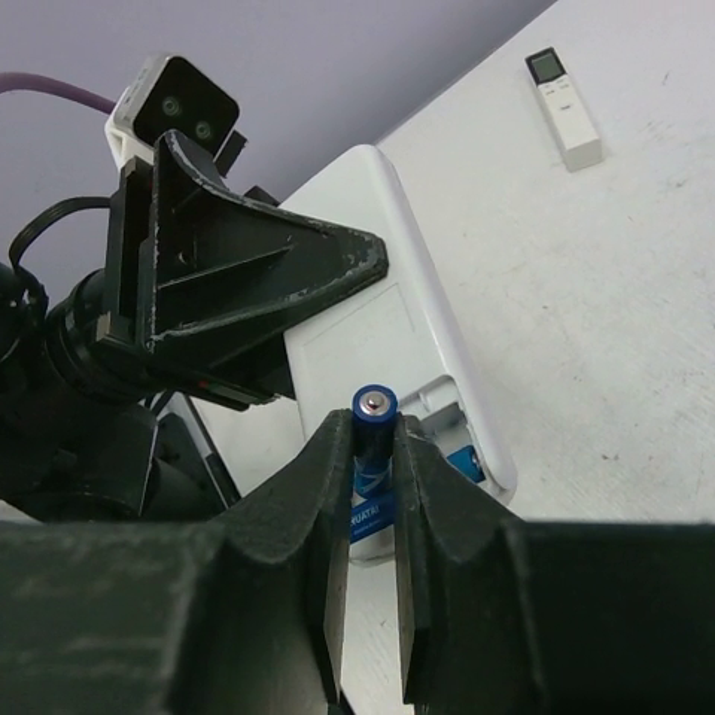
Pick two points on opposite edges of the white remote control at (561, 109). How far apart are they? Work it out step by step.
True size ~ 3.1 cm
Edge pixels: (546, 116), (581, 102)
Apparent size = sqrt((581 - 546)**2 + (116 - 102)**2) = 38 px
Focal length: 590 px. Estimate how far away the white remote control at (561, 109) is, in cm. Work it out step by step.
Depth = focal length * true size / apparent size = 590 * 3.1 / 38 = 48.1 cm
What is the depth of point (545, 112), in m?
0.537
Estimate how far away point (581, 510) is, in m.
0.351
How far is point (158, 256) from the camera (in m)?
0.205
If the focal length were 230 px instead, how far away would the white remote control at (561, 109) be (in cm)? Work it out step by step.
Depth = focal length * true size / apparent size = 230 * 3.1 / 38 = 18.8 cm
